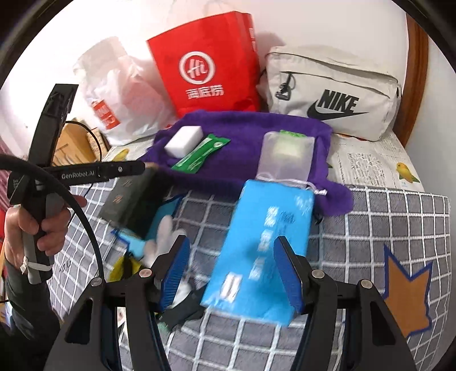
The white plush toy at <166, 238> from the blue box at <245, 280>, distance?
12.8 cm.
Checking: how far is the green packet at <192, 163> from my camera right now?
32.4 cm.
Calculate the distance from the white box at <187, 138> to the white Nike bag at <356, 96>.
37.6 cm.
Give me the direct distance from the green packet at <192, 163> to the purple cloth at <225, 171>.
7.0 cm.
